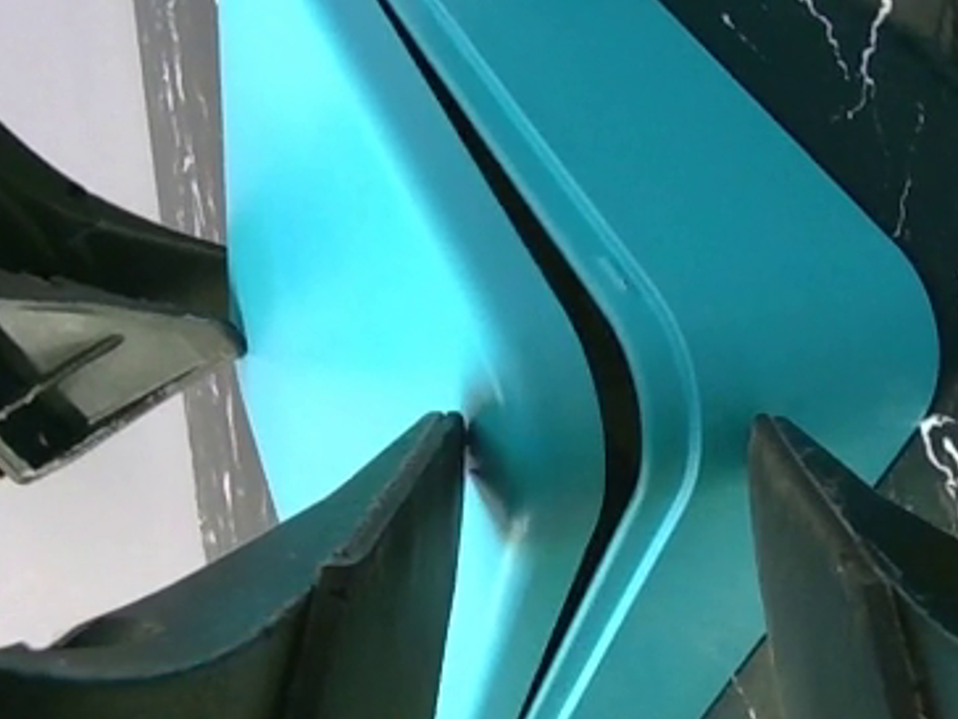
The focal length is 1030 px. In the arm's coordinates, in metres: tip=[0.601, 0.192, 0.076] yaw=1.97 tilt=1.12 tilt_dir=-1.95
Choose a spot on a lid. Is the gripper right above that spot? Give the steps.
Lid: at (343, 159)
Spot straight below the gripper: (603, 435)
Error right in the picture ≈ -0.066 m
Error up in the picture ≈ 0.037 m
Picture right, in the arm's axes = (cos(yaw), sin(yaw)) = (cos(1.97), sin(1.97)) = (-0.389, 0.921)
Picture up, in the arm's axes = (-sin(yaw), cos(yaw)) = (-0.921, -0.389)
Move = error right × picture right + error up × picture up = -0.066 × (-0.389, 0.921) + 0.037 × (-0.921, -0.389) = (-0.008, -0.075) m
Target = tip + move = (0.601, 0.192) + (-0.008, -0.075) = (0.593, 0.117) m
Distance to move = √((-0.008)² + (-0.075)²) = 0.075 m
Lined up (within 0.02 m)? 0.075 ≥ 0.02, so no
